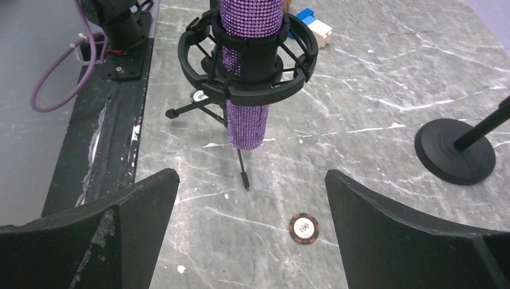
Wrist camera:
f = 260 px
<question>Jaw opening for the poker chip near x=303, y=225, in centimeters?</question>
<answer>4cm</answer>
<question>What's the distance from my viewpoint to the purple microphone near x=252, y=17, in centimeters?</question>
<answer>16cm</answer>
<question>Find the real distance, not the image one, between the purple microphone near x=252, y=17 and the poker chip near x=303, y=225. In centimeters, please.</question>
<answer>27cm</answer>
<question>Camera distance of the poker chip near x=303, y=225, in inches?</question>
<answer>14in</answer>
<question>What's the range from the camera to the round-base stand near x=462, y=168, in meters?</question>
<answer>0.37m</answer>
